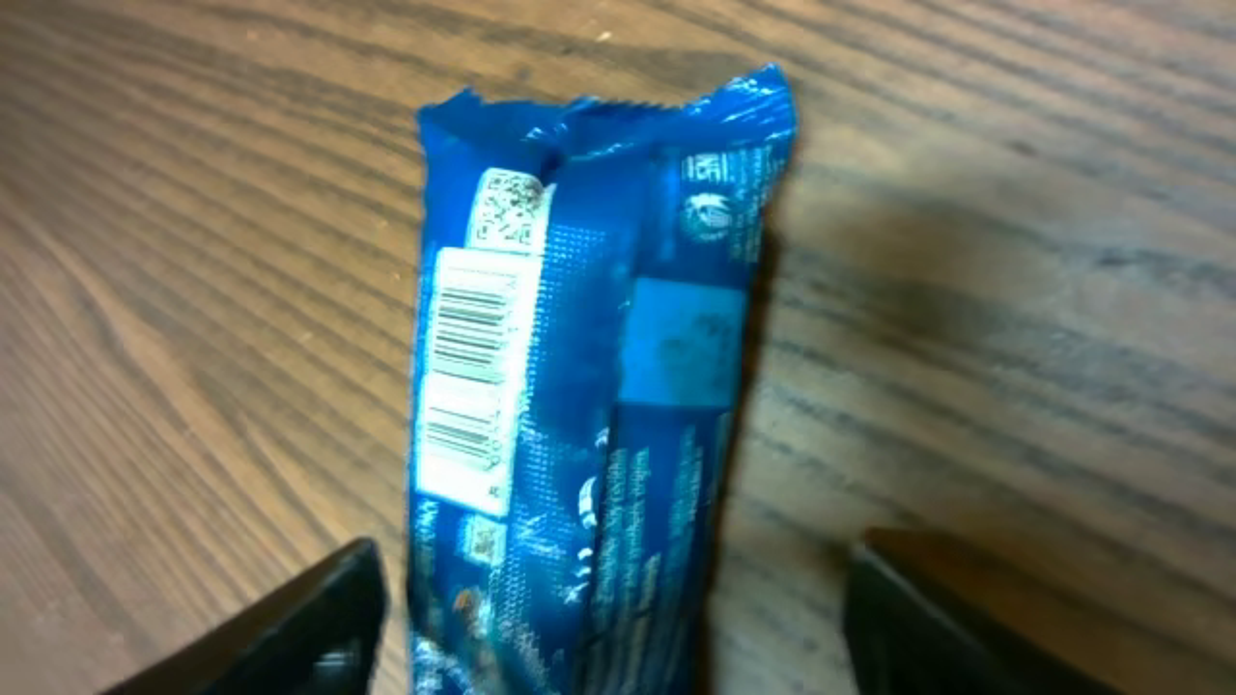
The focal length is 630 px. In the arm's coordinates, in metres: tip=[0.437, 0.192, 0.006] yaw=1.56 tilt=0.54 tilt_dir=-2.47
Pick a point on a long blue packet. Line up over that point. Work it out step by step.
Long blue packet: at (593, 195)
Spot straight below the gripper: (611, 574)
Offset right in the image ≈ 0.001 m
Offset up in the image ≈ 0.055 m
Image right, in the arm's axes = (cos(yaw), sin(yaw)) = (cos(1.56), sin(1.56)) = (0.011, 1.000)
Image up, in the arm's axes = (-sin(yaw), cos(yaw)) = (-1.000, 0.011)
Move = offset right * image right + offset up * image up = 0.001 * (0.011, 1.000) + 0.055 * (-1.000, 0.011) = (-0.055, 0.002) m
Goal = tip + move = (0.437, 0.192) + (-0.055, 0.002) = (0.382, 0.194) m
Length of the move = sqrt((-0.055)^2 + 0.002^2) = 0.055 m
Lined up before moving (within 0.02 m)? 0.055 >= 0.02, so no
